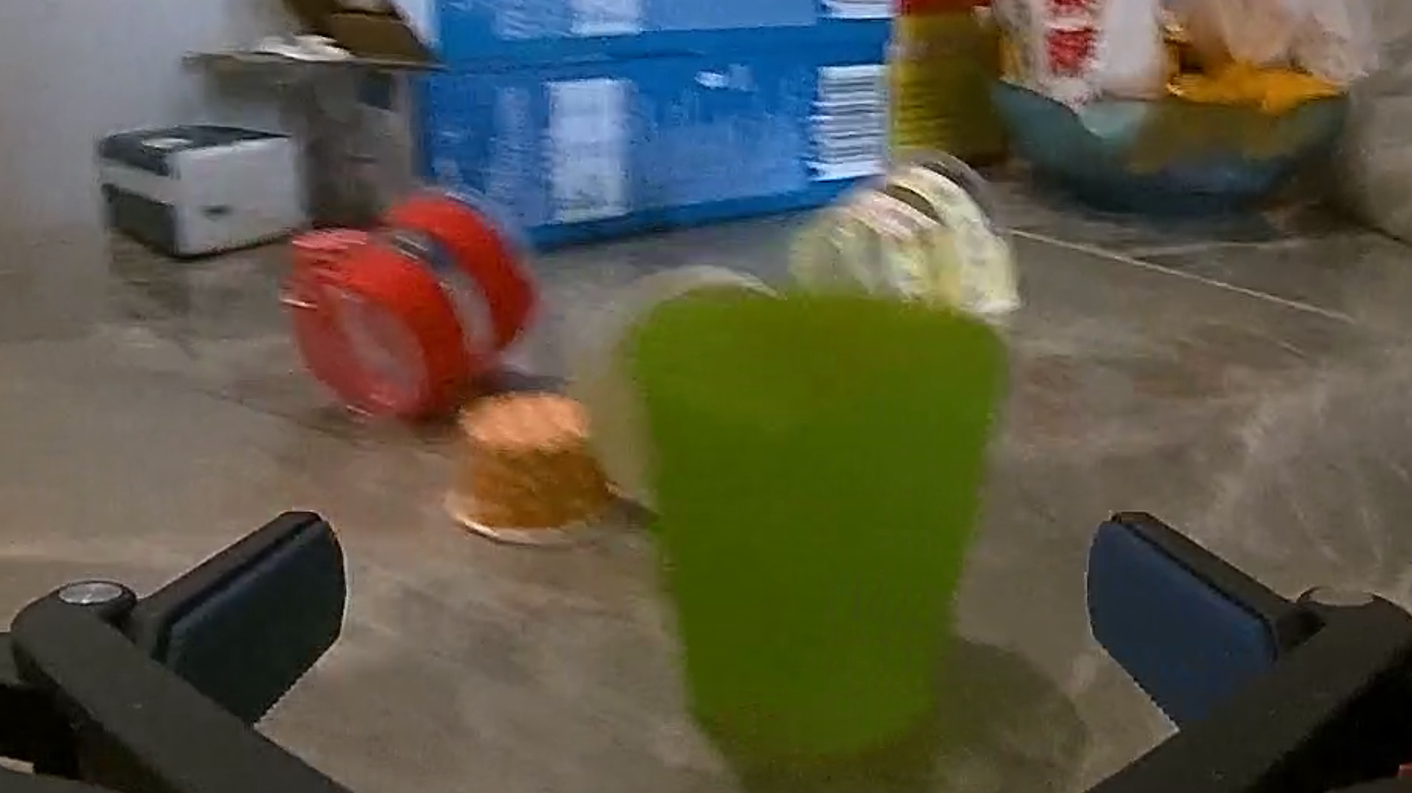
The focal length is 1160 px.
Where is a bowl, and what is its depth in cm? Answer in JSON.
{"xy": [1171, 130], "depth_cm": 61.9}
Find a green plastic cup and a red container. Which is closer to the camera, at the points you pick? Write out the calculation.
Green plastic cup: at (815, 524), depth ≈ 19.7 cm
Red container: at (413, 308), depth ≈ 37.6 cm
Depths: 19.7 < 37.6
Closer: green plastic cup
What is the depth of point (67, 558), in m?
0.29
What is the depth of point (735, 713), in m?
0.22
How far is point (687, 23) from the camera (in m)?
0.64
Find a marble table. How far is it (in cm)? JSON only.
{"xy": [1256, 401], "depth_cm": 38.8}
